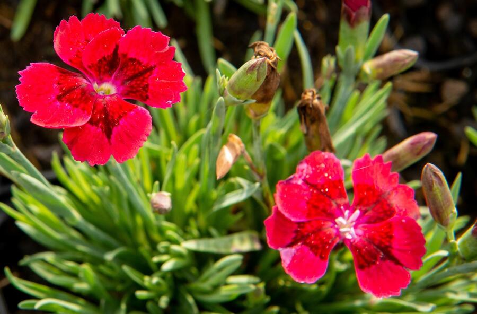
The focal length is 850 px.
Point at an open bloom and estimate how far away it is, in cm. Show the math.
Position in the image: (102, 86)
Endpoints: (32, 116), (172, 56)
Size in pixels = sqrt((172 - 32)**2 + (116 - 56)**2) = 152 px
Actual size ~ 3.3 cm
Depth = focal length * actual size / size in pixels = 850 * 3.3 / 152 = 18.5 cm
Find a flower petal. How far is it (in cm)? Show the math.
Position in the image: (109, 132)
Endpoints: (70, 149), (149, 114)
Size in pixels = sqrt((149 - 70)**2 + (149 - 114)**2) = 86 px
Actual size ~ 1.8 cm
Depth = focal length * actual size / size in pixels = 850 * 1.8 / 86 = 17.8 cm
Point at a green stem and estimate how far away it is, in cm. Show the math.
Position in the image: (261, 163)
Endpoints: (254, 120), (268, 210)
Size in pixels = sqrt((268 - 254)**2 + (210 - 120)**2) = 91 px
Actual size ~ 2.3 cm
Depth = focal length * actual size / size in pixels = 850 * 2.3 / 91 = 21.5 cm
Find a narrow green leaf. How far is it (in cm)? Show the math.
Position in the image: (226, 243)
Endpoints: (182, 245), (258, 241)
Size in pixels = sqrt((258 - 182)**2 + (245 - 241)**2) = 76 px
Actual size ~ 2.1 cm
Depth = focal length * actual size / size in pixels = 850 * 2.1 / 76 = 23.5 cm
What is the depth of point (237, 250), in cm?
22.8
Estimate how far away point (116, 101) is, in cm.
18.6
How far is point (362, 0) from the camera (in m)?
0.218
